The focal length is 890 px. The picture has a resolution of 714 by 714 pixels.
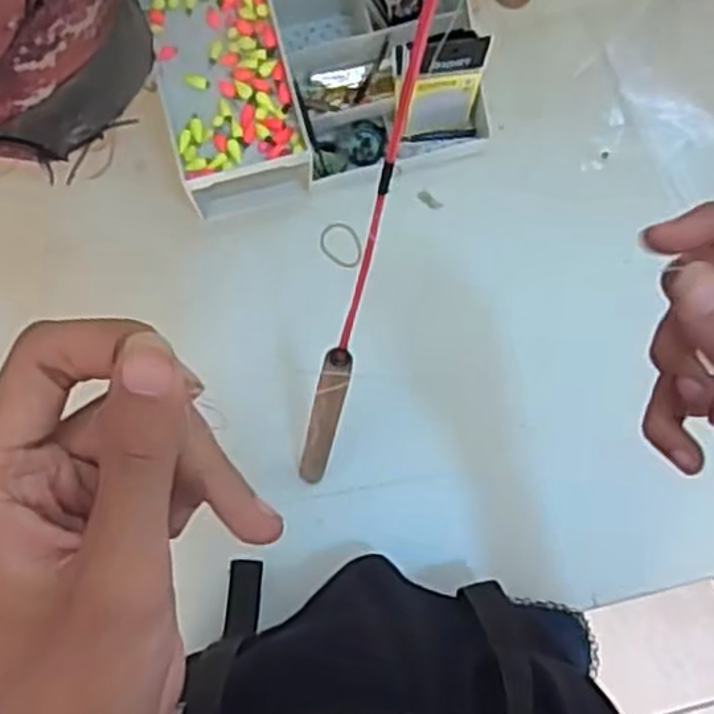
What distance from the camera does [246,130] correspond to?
610 millimetres

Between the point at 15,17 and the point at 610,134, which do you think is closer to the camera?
the point at 15,17

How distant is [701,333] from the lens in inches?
10.57

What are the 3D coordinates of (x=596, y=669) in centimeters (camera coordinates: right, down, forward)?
(18.1, 23.7, 67.6)

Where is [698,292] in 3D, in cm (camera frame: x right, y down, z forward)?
(10.1, -1.9, 26.9)

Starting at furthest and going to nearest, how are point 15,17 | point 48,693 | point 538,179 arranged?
point 538,179 → point 15,17 → point 48,693

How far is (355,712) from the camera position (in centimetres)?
43.7

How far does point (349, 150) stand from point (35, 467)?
0.504 meters

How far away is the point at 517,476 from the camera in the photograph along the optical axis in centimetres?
68.1

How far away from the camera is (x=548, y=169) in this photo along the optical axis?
70.4cm

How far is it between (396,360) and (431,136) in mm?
175

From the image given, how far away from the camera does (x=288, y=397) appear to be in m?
0.677

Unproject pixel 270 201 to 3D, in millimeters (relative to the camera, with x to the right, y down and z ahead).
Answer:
(-67, -118, 684)

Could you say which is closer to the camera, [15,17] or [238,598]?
[15,17]

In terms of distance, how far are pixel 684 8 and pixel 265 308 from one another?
412 millimetres

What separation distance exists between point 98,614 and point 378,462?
0.466 metres

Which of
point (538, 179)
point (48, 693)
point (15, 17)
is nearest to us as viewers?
point (48, 693)

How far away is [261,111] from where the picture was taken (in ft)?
2.003

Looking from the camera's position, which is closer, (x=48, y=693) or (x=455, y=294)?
(x=48, y=693)

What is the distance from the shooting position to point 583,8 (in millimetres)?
718

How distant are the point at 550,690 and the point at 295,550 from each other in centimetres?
23.2

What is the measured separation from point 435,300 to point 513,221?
0.089m

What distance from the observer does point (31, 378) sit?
0.229m
